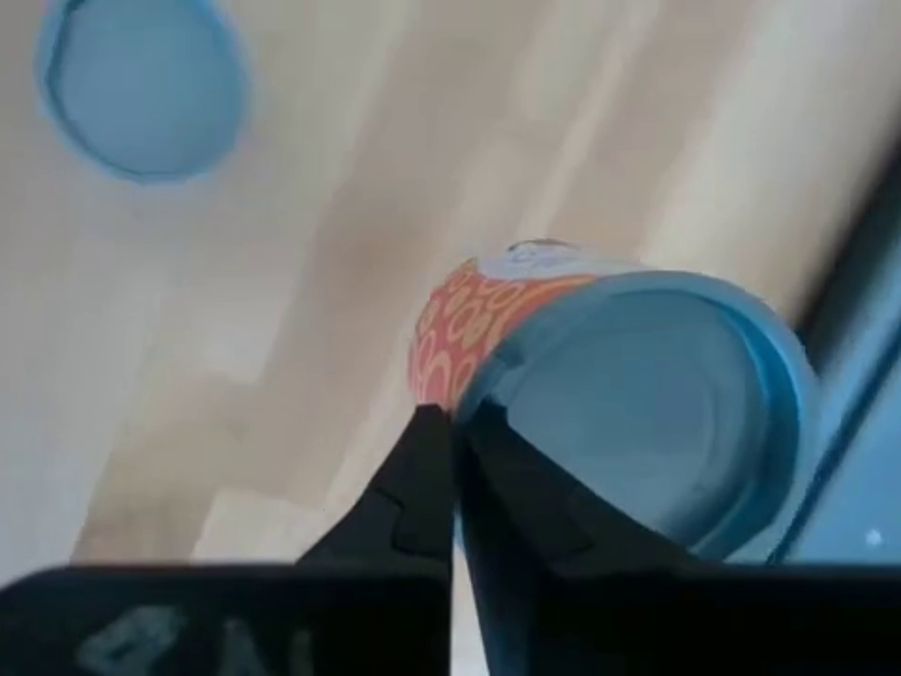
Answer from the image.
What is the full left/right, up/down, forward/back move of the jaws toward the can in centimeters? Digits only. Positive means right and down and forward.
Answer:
+3.8, -0.9, +1.3
